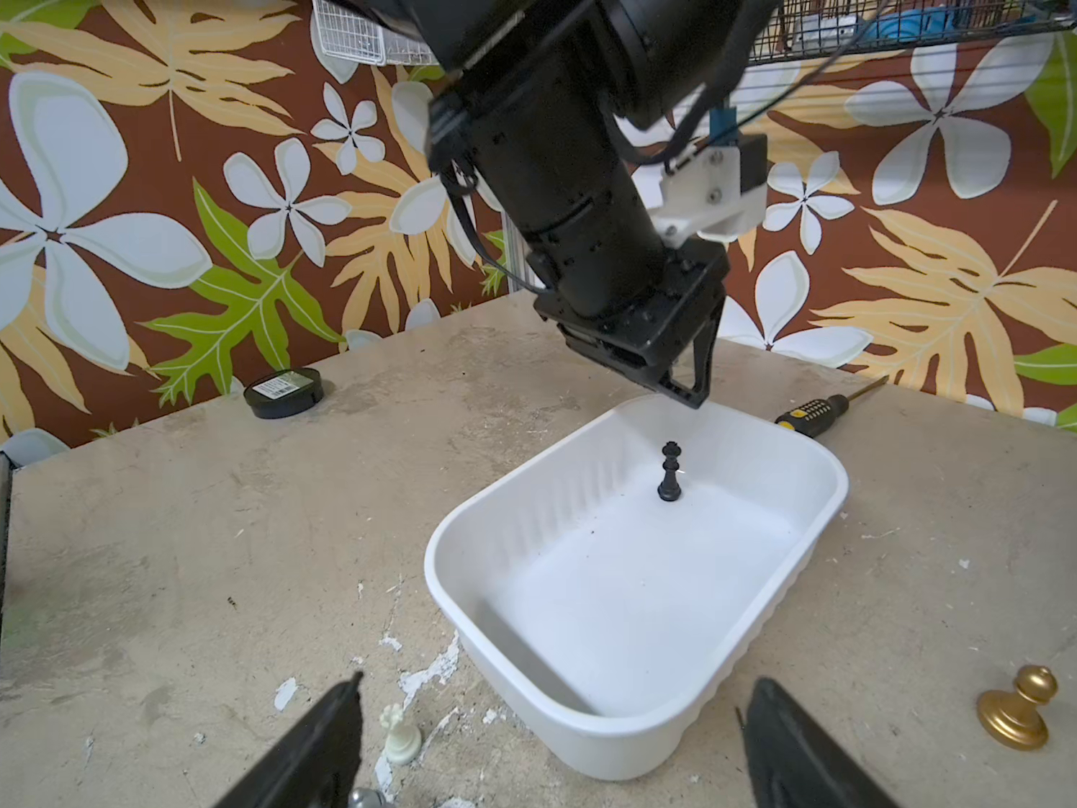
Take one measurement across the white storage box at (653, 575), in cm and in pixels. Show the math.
Physical size ≈ 16.5 cm
Opposite edges: (511, 473), (748, 644)
Apparent size = √((748 − 511)² + (644 − 473)²) = 292 px
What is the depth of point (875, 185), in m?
0.491
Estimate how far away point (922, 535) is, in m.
0.337
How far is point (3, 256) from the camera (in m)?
0.474
